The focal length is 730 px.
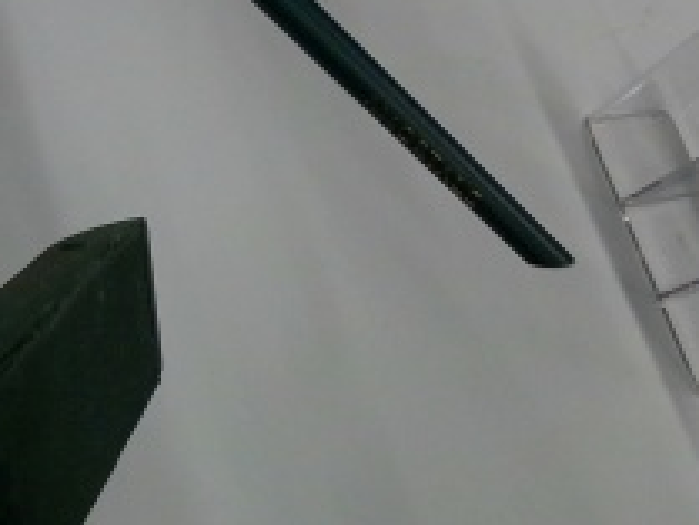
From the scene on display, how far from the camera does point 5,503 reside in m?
0.066

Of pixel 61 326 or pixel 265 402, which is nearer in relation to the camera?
pixel 61 326

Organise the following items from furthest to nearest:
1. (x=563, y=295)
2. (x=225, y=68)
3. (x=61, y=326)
(x=563, y=295), (x=225, y=68), (x=61, y=326)

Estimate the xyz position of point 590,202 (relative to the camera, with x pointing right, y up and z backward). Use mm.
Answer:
(100, 25, -296)

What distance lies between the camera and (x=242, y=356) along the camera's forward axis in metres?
0.220

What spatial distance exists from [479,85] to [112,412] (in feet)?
0.791

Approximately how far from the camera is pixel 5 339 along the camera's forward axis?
6.9cm

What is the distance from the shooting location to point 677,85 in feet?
0.868

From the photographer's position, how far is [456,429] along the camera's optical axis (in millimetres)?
239

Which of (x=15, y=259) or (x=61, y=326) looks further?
(x=15, y=259)

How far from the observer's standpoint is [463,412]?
0.242 m

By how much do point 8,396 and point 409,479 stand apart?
177 millimetres

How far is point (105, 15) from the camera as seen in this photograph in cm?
23.9

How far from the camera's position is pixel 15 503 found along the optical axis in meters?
0.067

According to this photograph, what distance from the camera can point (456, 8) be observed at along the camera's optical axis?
30.4cm

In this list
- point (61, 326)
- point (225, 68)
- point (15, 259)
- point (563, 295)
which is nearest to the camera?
point (61, 326)

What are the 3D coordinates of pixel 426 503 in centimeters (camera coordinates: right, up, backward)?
(2.4, -7.3, -22.7)

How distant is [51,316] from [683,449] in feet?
0.855

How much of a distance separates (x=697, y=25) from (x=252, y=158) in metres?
0.268

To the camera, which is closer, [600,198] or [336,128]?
[336,128]

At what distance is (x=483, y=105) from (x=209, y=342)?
0.149 meters

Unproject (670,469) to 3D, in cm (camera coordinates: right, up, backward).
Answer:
(11.8, -7.6, -26.7)

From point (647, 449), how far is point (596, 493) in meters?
0.030
